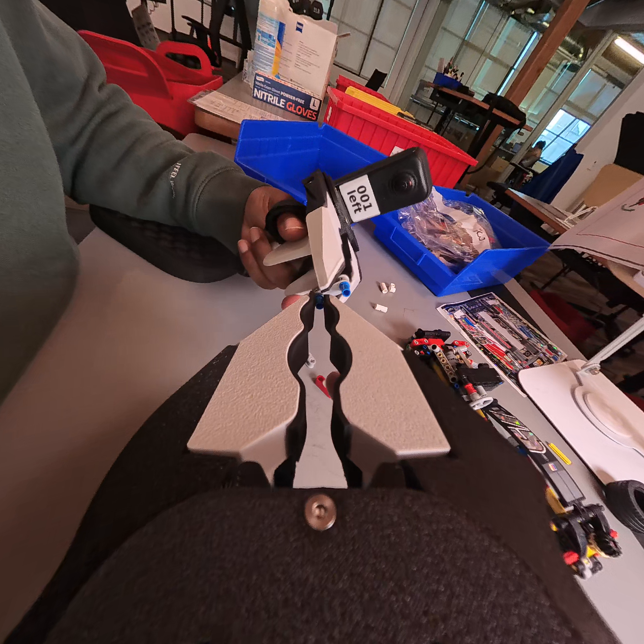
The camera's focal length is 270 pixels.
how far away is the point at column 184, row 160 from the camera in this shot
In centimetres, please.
28.6 cm
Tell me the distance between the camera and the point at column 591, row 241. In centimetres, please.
37.8 cm
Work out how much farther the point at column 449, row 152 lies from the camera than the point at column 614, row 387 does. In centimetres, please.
28.0 cm
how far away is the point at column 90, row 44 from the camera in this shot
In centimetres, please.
56.9 cm
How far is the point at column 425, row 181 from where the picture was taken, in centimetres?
23.6 cm
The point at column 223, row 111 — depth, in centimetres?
61.3 cm
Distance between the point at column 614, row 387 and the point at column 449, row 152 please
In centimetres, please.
63.1 cm
